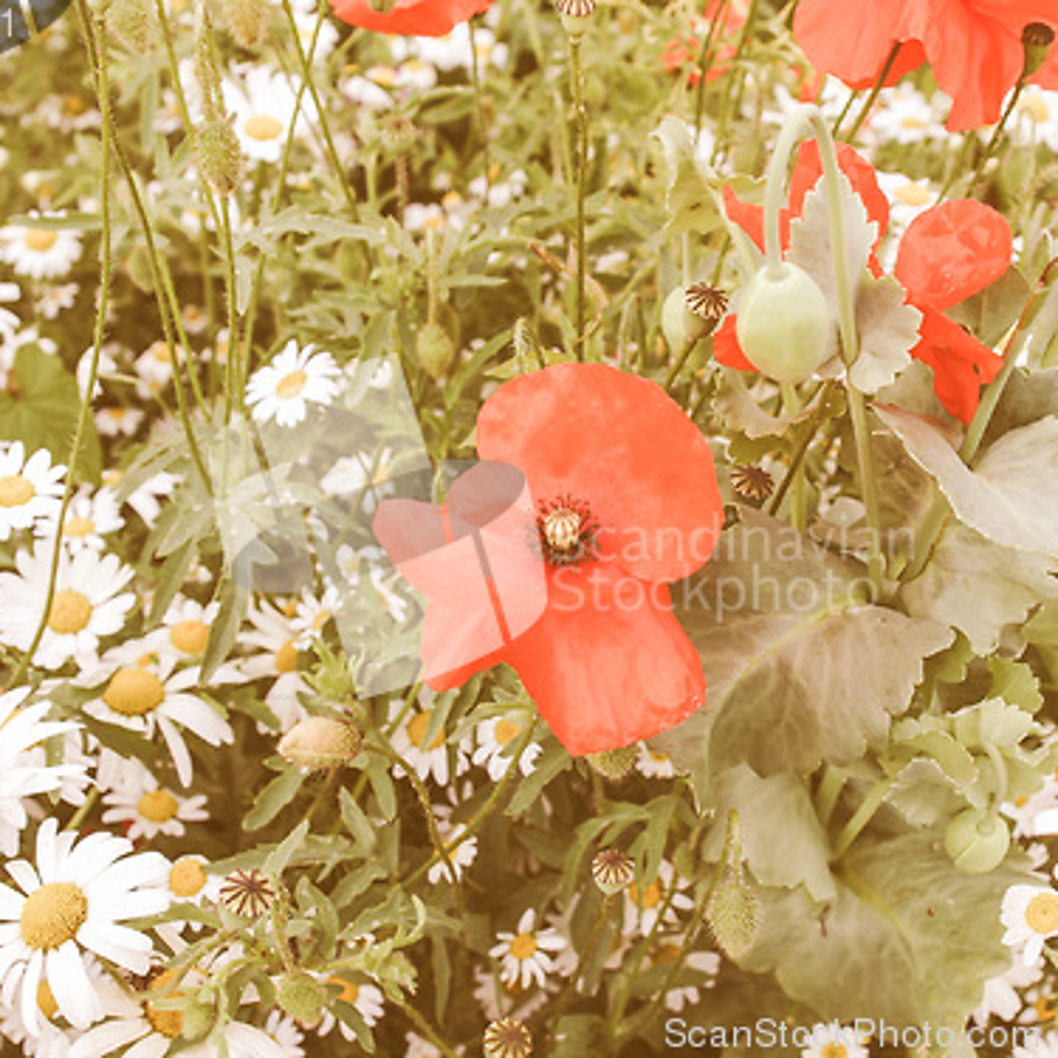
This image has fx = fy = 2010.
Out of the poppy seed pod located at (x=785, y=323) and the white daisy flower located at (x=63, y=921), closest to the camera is the poppy seed pod.
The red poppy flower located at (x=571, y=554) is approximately 76 mm in width.
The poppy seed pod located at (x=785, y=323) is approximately 21 mm in width.
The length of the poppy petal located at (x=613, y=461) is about 53 mm.
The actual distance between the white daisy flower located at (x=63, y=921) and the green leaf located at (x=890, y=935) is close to 189 mm.
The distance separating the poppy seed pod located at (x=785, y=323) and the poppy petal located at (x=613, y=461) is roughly 70 mm.
